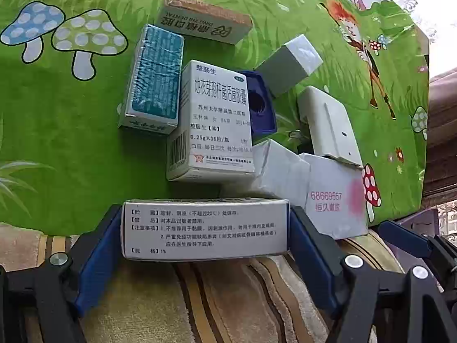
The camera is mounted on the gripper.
Q1. Turning the image 90 degrees counterclockwise, in which half would the teal box at pixel x=154, y=84 land, top or bottom?
A1. bottom

Q2. With sorted(objs, key=lambda o: -o.x), would the teal box at pixel x=154, y=84 appear before or after a detection at the image's centre column?
A2. after

